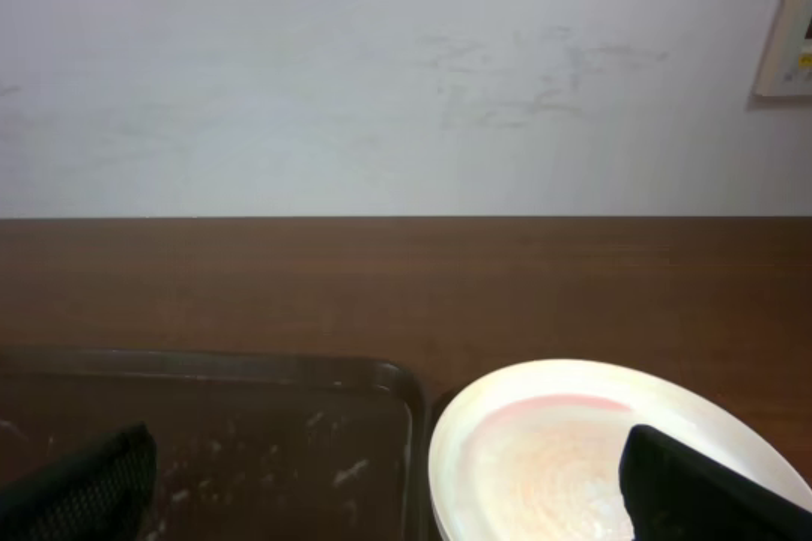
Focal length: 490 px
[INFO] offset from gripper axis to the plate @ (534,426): right 9.3 centimeters; down 14.7 centimeters
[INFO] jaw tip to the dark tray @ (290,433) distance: 24.0 centimeters
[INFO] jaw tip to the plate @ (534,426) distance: 24.2 centimeters
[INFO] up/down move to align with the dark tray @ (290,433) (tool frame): down 15.7 centimeters
